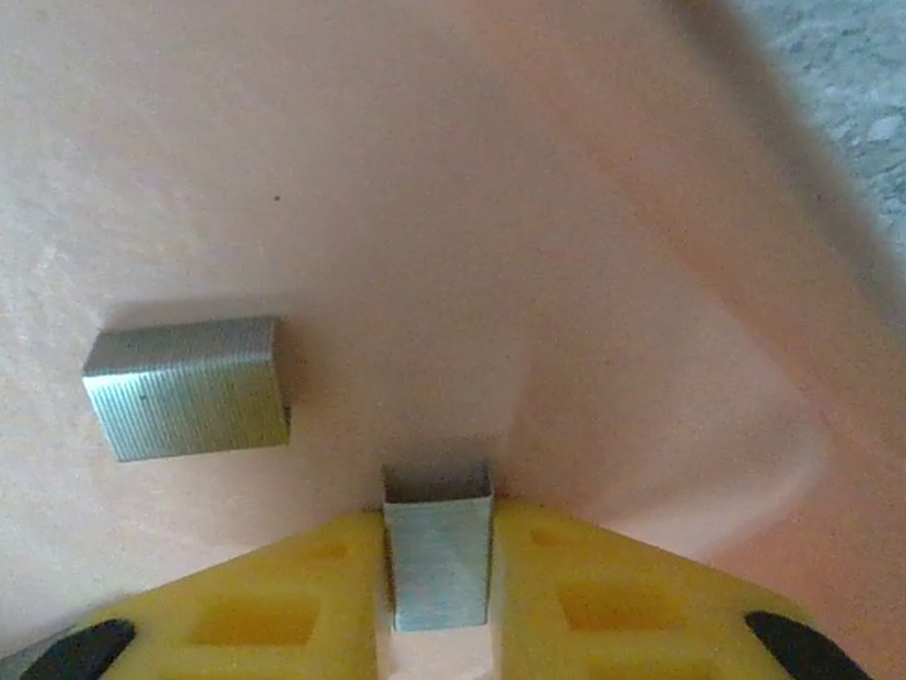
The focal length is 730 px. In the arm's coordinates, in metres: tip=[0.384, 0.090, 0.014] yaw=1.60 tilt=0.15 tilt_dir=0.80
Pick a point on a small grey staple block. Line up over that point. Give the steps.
Small grey staple block: at (175, 391)
Spot straight below the gripper: (439, 537)
Gap right in the image: about -0.026 m
Gap up in the image: about 0.033 m
Image right, in the arm's axes = (cos(yaw), sin(yaw)) = (cos(1.60), sin(1.60)) = (-0.029, 1.000)
Image up, in the arm's axes = (-sin(yaw), cos(yaw)) = (-1.000, -0.029)
Move = gap right * image right + gap up * image up = -0.026 * (-0.029, 1.000) + 0.033 * (-1.000, -0.029) = (-0.032, -0.027) m
Target = tip + move = (0.384, 0.090) + (-0.032, -0.027) = (0.352, 0.063) m
Distance to move = sqrt((-0.032)^2 + (-0.027)^2) = 0.042 m
Already lined up (within 0.02 m)? 0.042 >= 0.02, so no
